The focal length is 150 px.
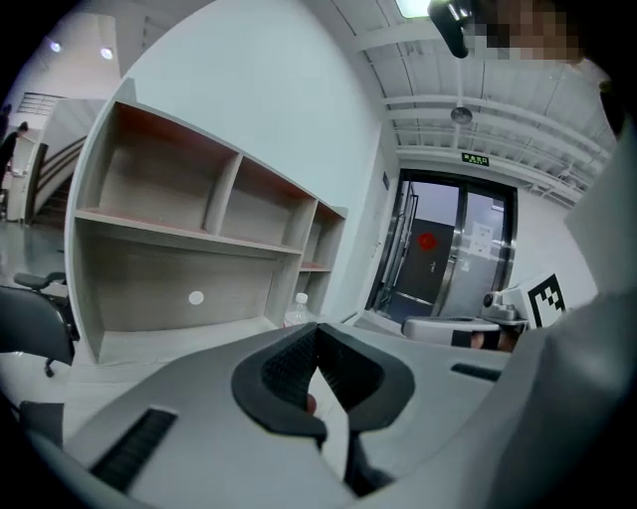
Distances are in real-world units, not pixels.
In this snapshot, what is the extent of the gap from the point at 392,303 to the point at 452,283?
99.5cm

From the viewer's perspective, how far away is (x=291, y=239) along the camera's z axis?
58.9cm

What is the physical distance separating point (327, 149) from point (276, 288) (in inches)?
28.64

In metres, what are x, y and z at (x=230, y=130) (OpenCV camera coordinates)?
(-0.255, -0.362, 0.339)

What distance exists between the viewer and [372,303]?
2.240m

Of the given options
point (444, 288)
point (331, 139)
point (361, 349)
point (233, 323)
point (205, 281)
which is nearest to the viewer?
point (361, 349)

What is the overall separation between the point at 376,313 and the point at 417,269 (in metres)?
0.968

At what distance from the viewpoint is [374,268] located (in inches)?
82.25

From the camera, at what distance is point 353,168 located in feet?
3.038

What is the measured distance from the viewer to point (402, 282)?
7.417ft

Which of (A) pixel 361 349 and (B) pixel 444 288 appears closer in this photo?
(A) pixel 361 349

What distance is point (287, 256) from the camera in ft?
1.941

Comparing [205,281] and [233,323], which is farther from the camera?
[233,323]

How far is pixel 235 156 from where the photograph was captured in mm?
298

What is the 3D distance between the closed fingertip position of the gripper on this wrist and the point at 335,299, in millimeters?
1184

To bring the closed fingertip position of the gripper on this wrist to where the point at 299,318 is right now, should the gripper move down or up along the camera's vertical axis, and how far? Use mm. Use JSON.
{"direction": "down", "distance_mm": 137}

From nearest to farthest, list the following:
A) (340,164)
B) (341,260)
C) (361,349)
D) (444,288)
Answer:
(361,349)
(340,164)
(341,260)
(444,288)

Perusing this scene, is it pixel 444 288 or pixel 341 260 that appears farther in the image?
pixel 444 288

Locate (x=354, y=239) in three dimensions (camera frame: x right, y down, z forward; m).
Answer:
(0.319, -0.103, 1.200)

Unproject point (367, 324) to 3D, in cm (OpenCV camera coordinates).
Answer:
(75.3, 106.2, 198.4)

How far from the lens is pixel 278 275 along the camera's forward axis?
61.2cm

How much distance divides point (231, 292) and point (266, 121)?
24.65 inches

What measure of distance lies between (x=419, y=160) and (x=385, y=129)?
1012 mm

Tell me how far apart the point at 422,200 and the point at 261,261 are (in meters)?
2.660

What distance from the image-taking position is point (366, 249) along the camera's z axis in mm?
1627

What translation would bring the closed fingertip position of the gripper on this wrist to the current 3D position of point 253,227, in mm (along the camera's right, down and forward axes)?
(-231, -141, 400)

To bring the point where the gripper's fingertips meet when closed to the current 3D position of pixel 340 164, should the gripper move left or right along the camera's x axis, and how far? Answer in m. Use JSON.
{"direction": "right", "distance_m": 0.140}
